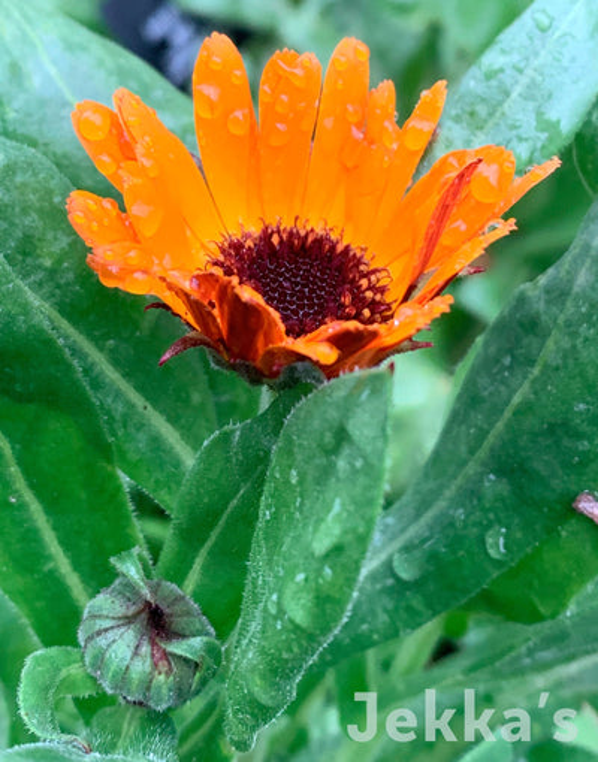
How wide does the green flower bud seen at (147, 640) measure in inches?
Approximately 0.5 in.

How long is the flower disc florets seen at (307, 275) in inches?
Approximately 0.9 in.

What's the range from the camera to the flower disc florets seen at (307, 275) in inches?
Approximately 7.6 in.

